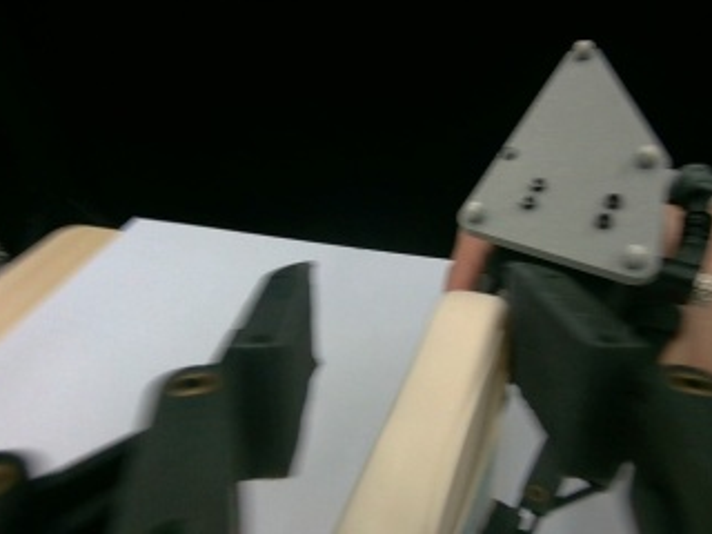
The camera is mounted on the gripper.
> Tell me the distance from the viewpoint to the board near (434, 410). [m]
0.094 meters
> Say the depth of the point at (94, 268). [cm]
45.6 centimeters
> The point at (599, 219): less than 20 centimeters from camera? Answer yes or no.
Yes
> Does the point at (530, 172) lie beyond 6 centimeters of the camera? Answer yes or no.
Yes
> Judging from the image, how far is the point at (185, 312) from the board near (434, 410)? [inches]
13.8 inches
